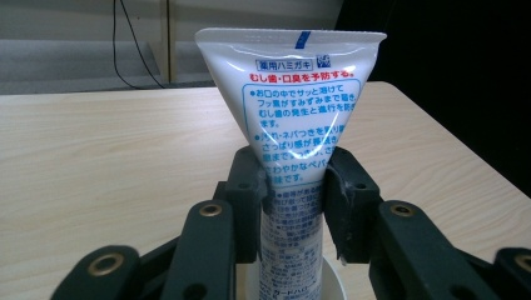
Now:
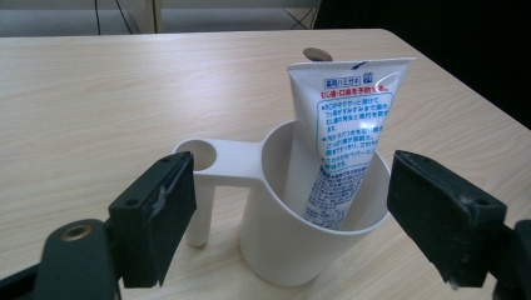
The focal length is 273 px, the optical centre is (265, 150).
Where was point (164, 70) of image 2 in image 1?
[154, 131]
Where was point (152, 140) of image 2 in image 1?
[128, 215]
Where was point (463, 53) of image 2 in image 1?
[471, 101]
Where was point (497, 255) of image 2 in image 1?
on the gripper
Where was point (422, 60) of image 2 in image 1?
[423, 118]
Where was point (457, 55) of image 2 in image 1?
[465, 103]
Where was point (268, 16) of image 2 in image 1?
hidden
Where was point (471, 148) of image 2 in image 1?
[469, 225]
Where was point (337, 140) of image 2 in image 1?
moved
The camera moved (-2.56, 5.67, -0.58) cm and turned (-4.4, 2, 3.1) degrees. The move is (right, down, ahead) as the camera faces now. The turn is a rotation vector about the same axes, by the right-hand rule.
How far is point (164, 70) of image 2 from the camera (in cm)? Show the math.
In image 1: (154, 131)
Lens distortion: small
Without the rotation = (154, 131) rotated by (4.4, -2, -3.1) degrees = (140, 116)
Disparity in y = 116 − 70 = 46 px
Pixels from centre = 116 − 150 = -34 px
Depth = (focal length × move down − pixels from centre × move ahead) / disparity = (273 × 5.67 − (-34) × (-0.58)) / 46 = (1547.91 − 19.72) / 46 = 1528.19 / 46 = 33.2 cm
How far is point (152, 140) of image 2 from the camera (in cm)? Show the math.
In image 1: (128, 215)
Lens distortion: small
Without the rotation = (128, 215) rotated by (4.4, -2, -3.1) degrees = (121, 202)
Disparity in y = 202 − 140 = 62 px
Pixels from centre = 202 − 150 = 52 px
Depth = (focal length × move down − pixels from centre × move ahead) / disparity = (273 × 5.67 − 52 × (-0.58)) / 62 = (1547.91 − (-30.16)) / 62 = 1578.07 / 62 = 25.5 cm
